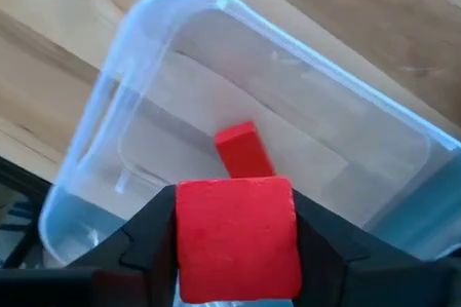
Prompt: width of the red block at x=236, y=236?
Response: 0.030 m.

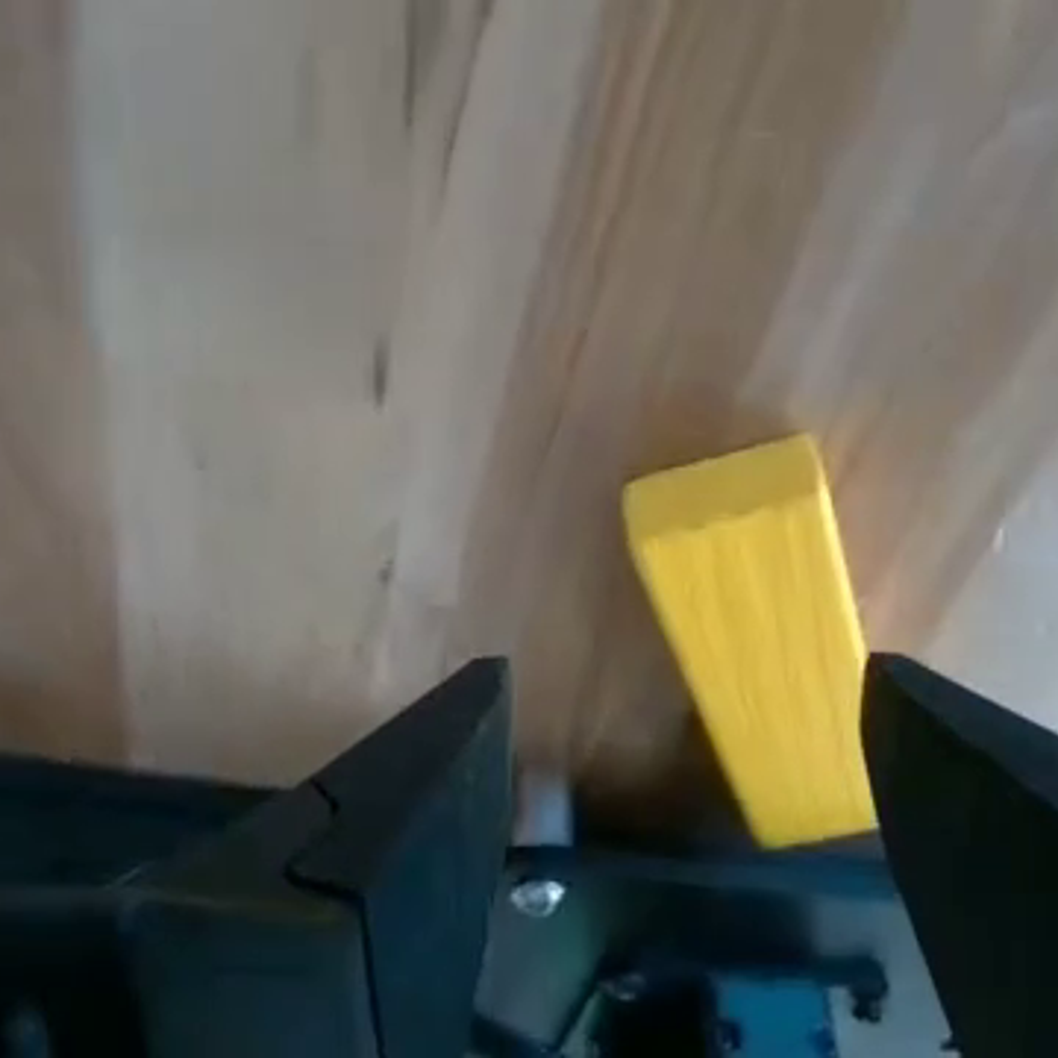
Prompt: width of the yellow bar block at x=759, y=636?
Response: 0.030 m.

